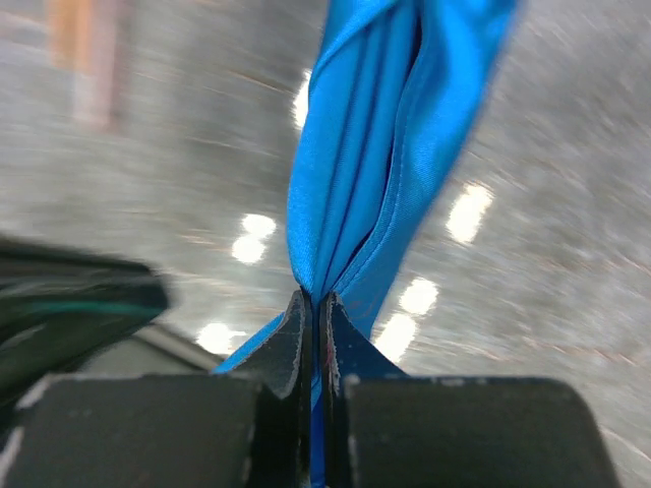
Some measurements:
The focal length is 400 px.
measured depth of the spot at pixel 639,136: 17.4 cm.
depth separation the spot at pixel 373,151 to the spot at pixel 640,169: 4.6 cm.
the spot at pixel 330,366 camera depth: 8.3 cm.
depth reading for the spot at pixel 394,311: 22.0 cm.
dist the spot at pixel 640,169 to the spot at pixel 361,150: 13.9 cm.
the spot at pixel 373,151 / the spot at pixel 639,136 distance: 13.2 cm.
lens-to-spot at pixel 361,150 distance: 13.1 cm.
